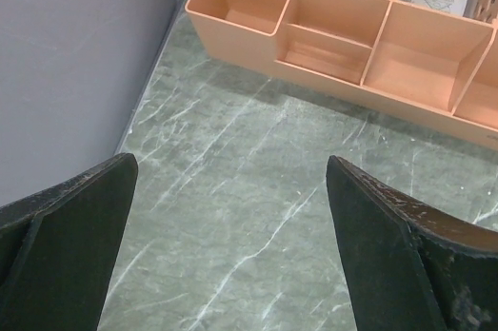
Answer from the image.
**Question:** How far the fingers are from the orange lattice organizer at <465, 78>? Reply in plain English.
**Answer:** About 24.8 cm straight-line.

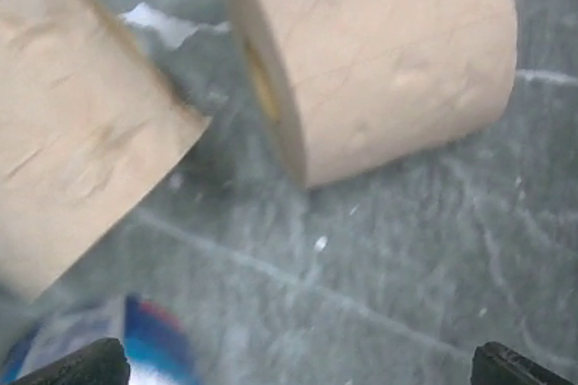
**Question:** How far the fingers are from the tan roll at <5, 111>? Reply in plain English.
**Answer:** About 14.8 cm straight-line.

